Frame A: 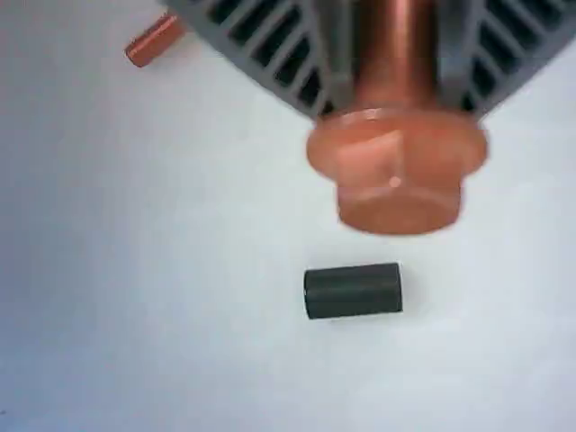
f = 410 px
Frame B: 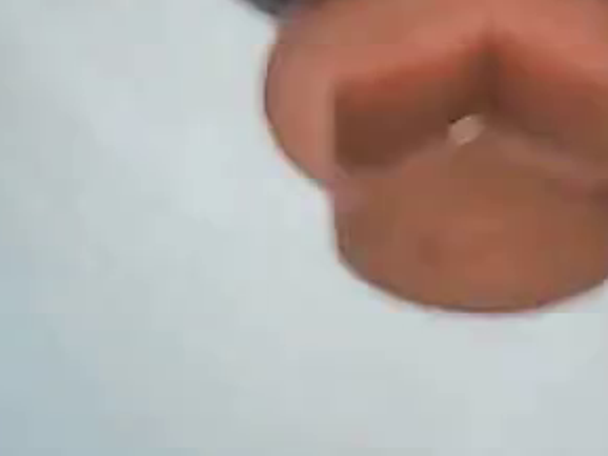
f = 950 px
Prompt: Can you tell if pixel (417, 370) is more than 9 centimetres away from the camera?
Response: yes

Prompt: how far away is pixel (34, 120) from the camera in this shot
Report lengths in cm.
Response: 17.2 centimetres

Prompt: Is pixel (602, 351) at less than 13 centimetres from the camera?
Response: no

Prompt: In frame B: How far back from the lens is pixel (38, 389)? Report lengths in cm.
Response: 18.8 centimetres

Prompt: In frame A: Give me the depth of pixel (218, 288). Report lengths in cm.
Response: 31.7 centimetres

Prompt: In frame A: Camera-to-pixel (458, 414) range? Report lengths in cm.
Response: 29.7 centimetres

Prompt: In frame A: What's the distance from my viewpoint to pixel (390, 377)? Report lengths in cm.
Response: 30.3 centimetres

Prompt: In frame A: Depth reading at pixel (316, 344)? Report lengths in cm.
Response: 30.8 centimetres

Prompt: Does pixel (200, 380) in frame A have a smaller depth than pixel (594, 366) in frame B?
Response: no

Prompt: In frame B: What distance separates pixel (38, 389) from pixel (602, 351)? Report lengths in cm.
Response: 11.0 centimetres

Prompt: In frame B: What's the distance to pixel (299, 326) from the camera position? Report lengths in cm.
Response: 18.3 centimetres

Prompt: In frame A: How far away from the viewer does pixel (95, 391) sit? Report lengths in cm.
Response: 30.3 centimetres

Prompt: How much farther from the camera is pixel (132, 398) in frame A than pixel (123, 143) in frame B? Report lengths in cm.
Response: 12.8 centimetres

